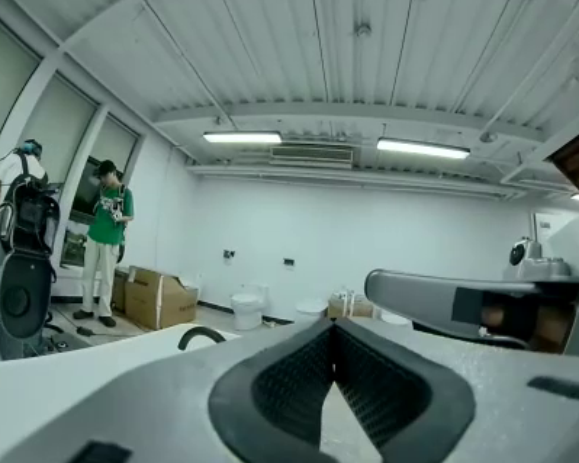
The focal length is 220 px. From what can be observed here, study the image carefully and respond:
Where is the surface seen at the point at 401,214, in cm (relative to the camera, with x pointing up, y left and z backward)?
(29.2, -197.0, -354.8)

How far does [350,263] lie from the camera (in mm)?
3642

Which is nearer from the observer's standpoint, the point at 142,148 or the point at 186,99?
the point at 186,99

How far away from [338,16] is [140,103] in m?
3.058

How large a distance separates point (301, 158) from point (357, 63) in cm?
180.6

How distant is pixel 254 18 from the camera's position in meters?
1.432

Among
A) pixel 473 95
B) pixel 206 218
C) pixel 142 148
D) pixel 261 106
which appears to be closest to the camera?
pixel 473 95

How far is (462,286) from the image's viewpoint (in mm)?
96

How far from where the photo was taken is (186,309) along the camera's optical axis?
3.001m

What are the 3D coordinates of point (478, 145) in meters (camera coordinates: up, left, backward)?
(1.231, -2.718, -2.327)

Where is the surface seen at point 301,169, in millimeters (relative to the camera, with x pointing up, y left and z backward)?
(1057, -181, -3617)

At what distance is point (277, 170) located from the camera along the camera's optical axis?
146.78 inches

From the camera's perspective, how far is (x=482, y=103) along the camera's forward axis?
1649 mm

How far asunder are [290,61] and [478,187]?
11.546 feet

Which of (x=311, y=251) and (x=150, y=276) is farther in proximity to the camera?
(x=311, y=251)

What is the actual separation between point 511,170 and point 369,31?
3.195 m

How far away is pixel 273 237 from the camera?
4025mm

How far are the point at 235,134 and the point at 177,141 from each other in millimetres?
1539

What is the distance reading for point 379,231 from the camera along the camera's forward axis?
360.0 centimetres

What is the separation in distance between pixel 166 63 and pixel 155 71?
265mm

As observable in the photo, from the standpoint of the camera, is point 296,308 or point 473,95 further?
point 296,308

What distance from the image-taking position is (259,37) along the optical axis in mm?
1632

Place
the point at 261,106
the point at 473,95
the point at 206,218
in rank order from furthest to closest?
the point at 206,218
the point at 261,106
the point at 473,95
